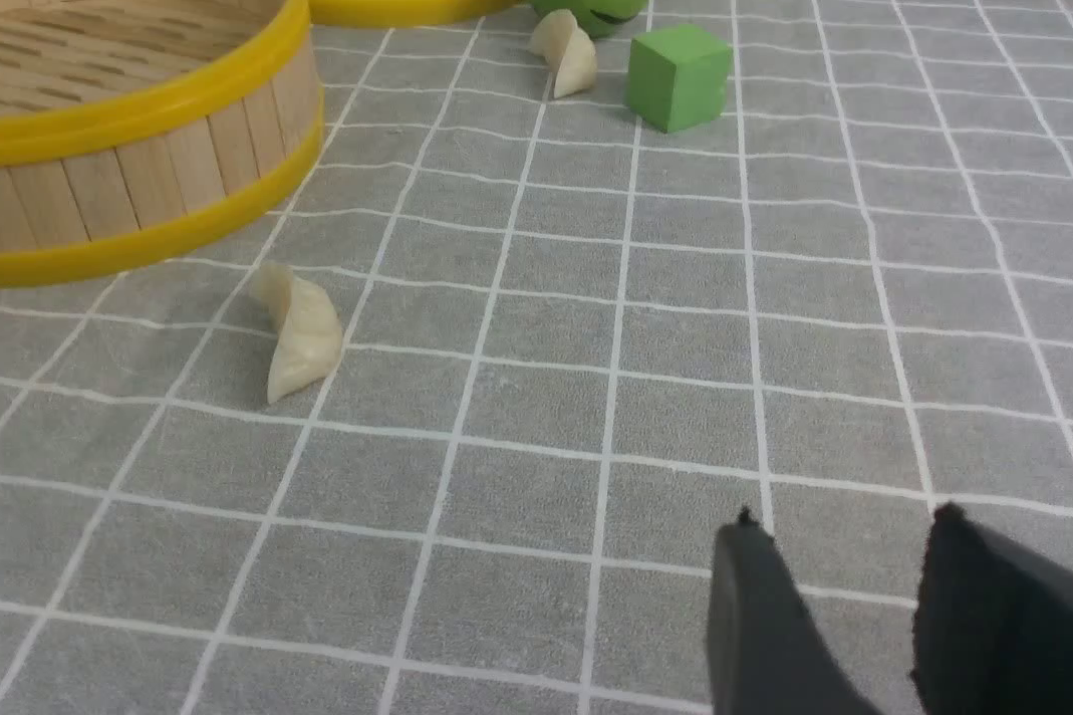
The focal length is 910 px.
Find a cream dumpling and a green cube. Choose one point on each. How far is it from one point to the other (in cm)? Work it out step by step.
Cream dumpling: pixel (297, 332), depth ≈ 30.8 cm
Green cube: pixel (679, 76), depth ≈ 42.7 cm
Offset in the image plane ≈ 19.8 cm
Depth offset = 42.7 − 30.8 = 11.9 cm
Straight-line distance = √(offset in the image plane² + depth offset²) = √(19.8² + 11.9²) = 23.1 cm
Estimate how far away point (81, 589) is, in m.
0.25
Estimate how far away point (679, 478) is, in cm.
28.3
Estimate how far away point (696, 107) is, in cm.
44.4
